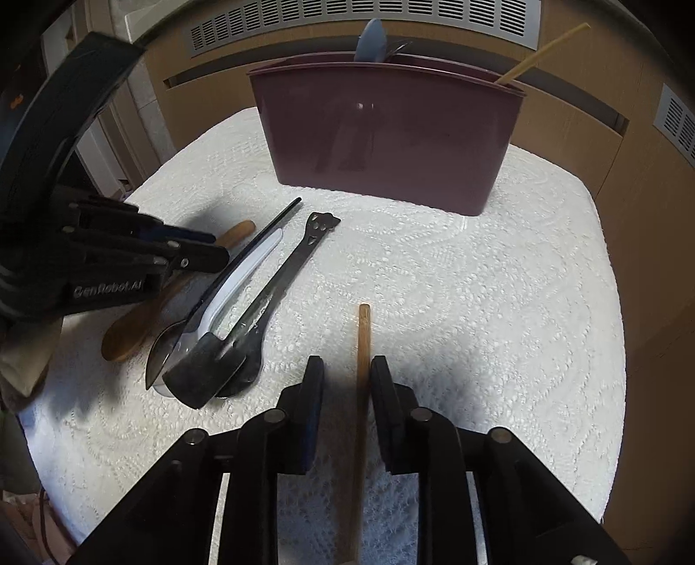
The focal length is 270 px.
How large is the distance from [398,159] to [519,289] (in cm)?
11.7

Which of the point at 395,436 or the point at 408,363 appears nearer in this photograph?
the point at 395,436

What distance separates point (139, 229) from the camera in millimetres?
126

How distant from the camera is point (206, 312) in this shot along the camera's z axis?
13.7cm

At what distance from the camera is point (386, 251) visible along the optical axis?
0.17 m

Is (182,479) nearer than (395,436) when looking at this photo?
Yes

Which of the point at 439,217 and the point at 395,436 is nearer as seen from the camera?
the point at 395,436

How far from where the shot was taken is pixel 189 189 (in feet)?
0.75

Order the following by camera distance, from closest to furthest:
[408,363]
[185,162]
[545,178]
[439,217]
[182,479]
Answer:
[182,479], [408,363], [439,217], [545,178], [185,162]

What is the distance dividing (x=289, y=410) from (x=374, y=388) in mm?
34

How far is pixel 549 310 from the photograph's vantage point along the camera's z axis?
0.440 feet

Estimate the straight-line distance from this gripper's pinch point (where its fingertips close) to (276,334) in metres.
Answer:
0.04

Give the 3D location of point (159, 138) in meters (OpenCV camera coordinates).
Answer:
(-0.495, -0.415, 0.489)

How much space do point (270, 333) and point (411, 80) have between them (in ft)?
0.54

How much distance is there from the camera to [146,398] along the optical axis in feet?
0.38

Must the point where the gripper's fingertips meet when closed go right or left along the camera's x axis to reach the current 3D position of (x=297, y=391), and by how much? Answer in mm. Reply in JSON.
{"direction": "left", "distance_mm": 20}

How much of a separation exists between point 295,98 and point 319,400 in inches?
6.96

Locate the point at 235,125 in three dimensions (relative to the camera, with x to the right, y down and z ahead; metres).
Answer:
(-0.167, -0.257, 0.321)

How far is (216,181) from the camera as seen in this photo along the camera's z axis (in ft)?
0.75

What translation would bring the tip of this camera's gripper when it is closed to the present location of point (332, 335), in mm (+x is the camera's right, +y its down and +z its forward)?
(-8, -16, 7)

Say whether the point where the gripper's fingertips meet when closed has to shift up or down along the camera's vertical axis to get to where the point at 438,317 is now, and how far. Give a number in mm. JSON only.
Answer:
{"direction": "up", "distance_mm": 25}

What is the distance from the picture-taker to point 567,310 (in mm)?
132

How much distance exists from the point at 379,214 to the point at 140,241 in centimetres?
15.2

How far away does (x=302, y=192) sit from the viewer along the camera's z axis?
204mm

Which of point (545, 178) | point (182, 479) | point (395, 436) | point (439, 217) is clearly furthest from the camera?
point (545, 178)

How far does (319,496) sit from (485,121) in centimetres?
21.4

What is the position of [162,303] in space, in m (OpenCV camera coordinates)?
(-0.121, 0.005, 0.147)
